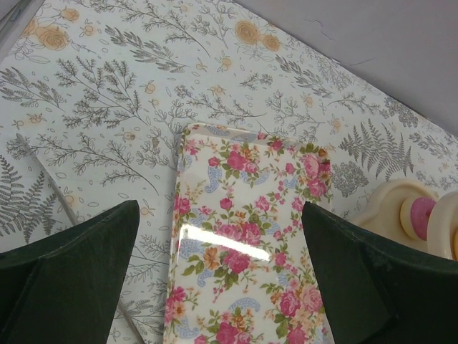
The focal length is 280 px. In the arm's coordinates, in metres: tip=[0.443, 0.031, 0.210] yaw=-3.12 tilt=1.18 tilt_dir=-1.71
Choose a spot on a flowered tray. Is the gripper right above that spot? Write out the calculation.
Flowered tray: pixel (244, 287)
Spot straight below the gripper: (164, 231)
Error right in the image ≈ 0.096 m
Error up in the image ≈ -0.062 m
Image right, in the arm's axes = (cos(yaw), sin(yaw)) = (cos(-3.12), sin(-3.12)) = (-1.000, -0.022)
Image up, in the arm's axes = (-sin(yaw), cos(yaw)) = (0.022, -1.000)
Move = error right * image right + error up * image up = 0.096 * (-1.000, -0.022) + (-0.062) * (0.022, -1.000) = (-0.097, 0.060) m
New position = tip + move = (0.443, 0.031) + (-0.097, 0.060) = (0.346, 0.091) m
Distance to move = sqrt((-0.097)^2 + 0.060^2) = 0.114 m
Lined up (within 0.02 m)? 0.114 >= 0.02, so no
